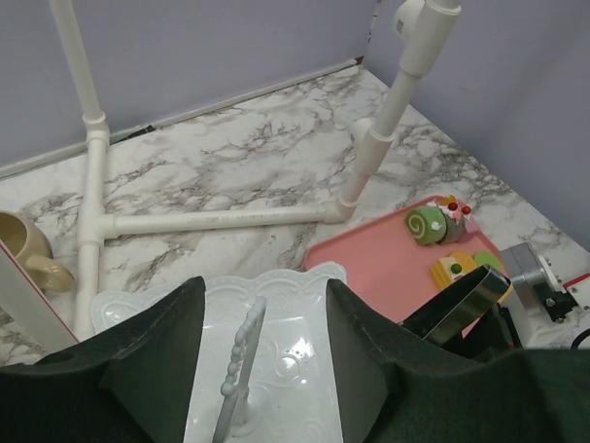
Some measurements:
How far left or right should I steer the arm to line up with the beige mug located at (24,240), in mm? 289 mm to the left
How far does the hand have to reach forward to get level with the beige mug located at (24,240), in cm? About 19.5 cm
